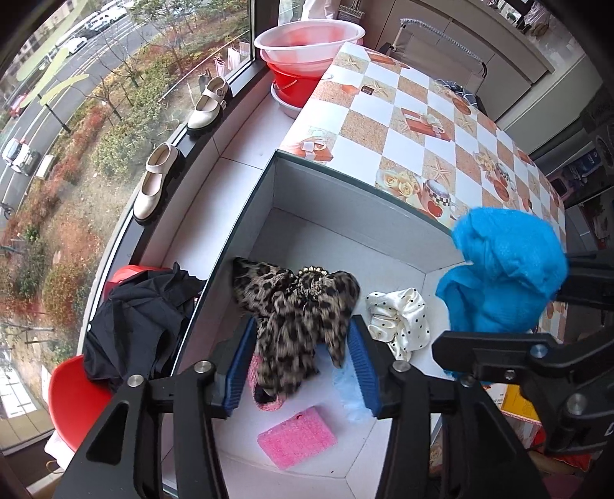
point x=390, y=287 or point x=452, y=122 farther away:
point x=452, y=122
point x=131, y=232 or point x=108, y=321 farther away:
point x=131, y=232
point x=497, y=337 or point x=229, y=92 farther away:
point x=229, y=92
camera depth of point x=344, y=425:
21.1 centimetres
